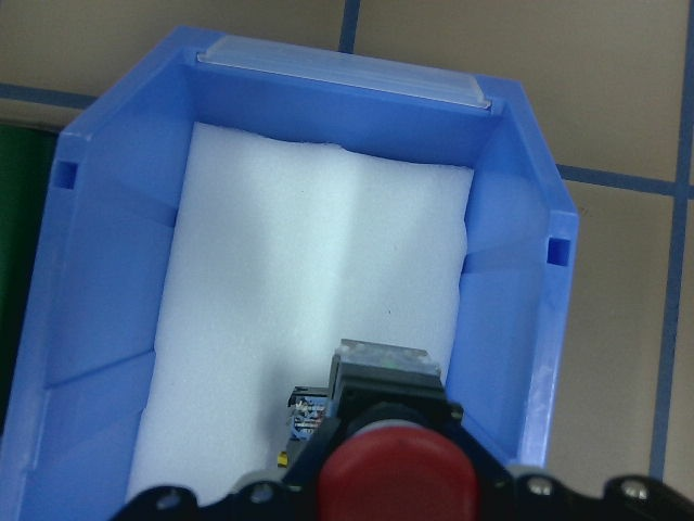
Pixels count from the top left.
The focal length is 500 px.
Pixel (367, 118) appears at a camera distance of twenty-eight centimetres.
Between pixel (489, 25) and pixel (564, 270), the more distant from the lens is pixel (489, 25).
Pixel (271, 267) lies at roughly thirty centimetres from the camera.
The additional distance from the camera to pixel (657, 200), beyond pixel (159, 483), is five centimetres.
